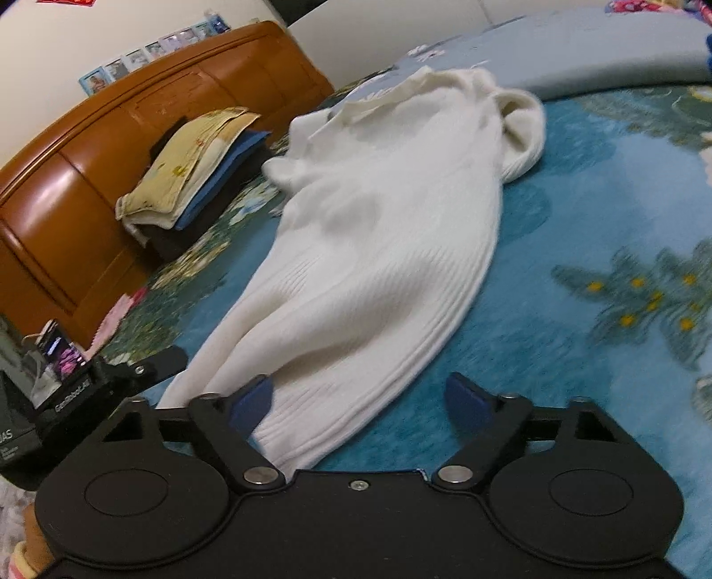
### What's the distance to the surface at column 139, row 57 from the camera position, in millimetres?
856

### i need the depth for the surface at column 370, row 19
Measure in millimetres.
1321

### What's the distance to the surface at column 209, row 326 from the camera position, in millimetres?
358

### How far back from the lens is the surface at column 525, row 94, in millimetres?
253

### State how much farther from the camera the surface at column 216, row 52 is than the surface at column 534, row 243. Measure in millimetres.
819

